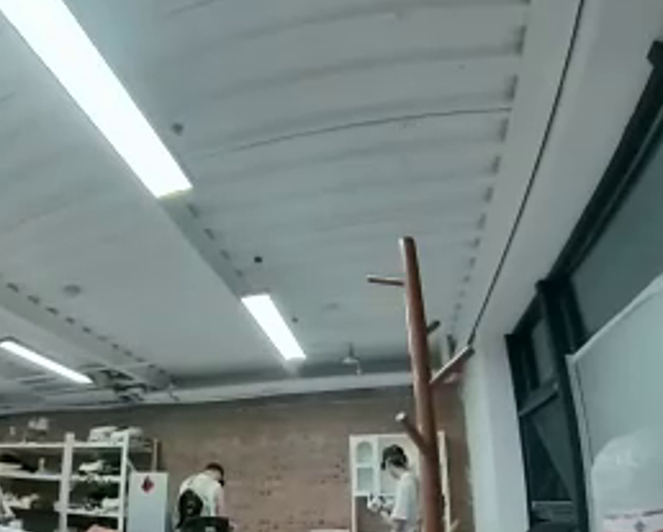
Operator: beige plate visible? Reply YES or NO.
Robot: NO
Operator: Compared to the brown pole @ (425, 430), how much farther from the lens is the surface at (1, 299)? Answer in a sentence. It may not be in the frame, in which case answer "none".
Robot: The distance from the camera to the surface at (1, 299) exceeds that to the brown pole @ (425, 430) by 216 cm.
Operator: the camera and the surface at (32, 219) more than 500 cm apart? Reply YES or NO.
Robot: NO
